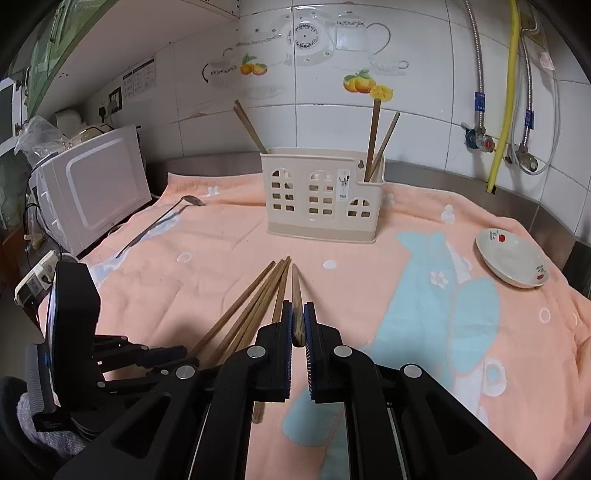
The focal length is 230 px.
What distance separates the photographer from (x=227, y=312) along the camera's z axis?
0.838ft

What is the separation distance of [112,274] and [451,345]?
52.6 centimetres

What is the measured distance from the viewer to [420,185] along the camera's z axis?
0.405 m

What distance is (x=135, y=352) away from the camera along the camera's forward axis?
161 mm

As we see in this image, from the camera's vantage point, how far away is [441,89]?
0.956 ft

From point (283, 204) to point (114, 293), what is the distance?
31.8cm

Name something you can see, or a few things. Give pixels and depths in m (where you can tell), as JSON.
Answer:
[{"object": "white microwave", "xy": [92, 184]}, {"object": "cream utensil holder", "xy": [321, 199], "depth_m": 0.342}, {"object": "small white dish", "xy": [512, 258]}]

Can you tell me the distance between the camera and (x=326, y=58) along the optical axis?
1.073ft

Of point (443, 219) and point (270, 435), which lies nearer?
point (270, 435)

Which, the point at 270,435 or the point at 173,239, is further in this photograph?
the point at 173,239

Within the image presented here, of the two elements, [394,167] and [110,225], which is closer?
[394,167]

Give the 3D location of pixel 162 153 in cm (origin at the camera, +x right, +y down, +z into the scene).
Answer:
(-39.7, -29.6, 55.3)

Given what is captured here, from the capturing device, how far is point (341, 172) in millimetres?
309

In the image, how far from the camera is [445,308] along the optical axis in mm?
247

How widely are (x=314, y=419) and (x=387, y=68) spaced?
0.547 metres

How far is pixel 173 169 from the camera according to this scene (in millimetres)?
547

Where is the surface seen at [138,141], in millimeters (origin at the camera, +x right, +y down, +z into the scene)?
(-433, -304, 466)

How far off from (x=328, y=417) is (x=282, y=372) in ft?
0.453
